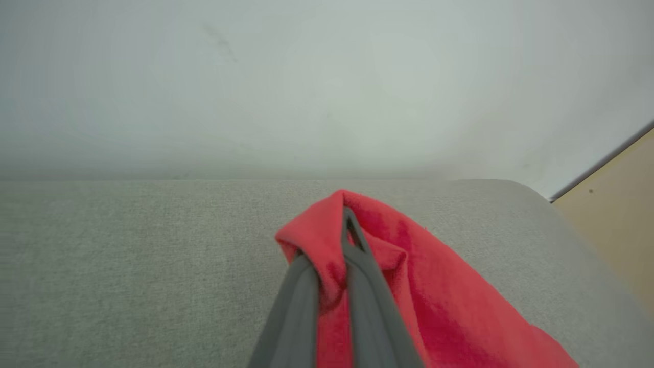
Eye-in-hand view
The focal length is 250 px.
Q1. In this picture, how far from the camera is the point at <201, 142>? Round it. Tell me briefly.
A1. Around 34 cm.

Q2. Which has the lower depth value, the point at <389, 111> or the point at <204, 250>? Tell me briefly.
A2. The nearer one is the point at <204, 250>.

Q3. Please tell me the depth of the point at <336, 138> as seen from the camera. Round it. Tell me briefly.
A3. Around 42 cm.

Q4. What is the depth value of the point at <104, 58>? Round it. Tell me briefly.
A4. It's about 24 cm away.

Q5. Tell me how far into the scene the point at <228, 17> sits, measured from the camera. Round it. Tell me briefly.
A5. It's roughly 25 cm from the lens.

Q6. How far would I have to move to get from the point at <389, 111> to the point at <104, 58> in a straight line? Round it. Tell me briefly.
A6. It's about 37 cm.

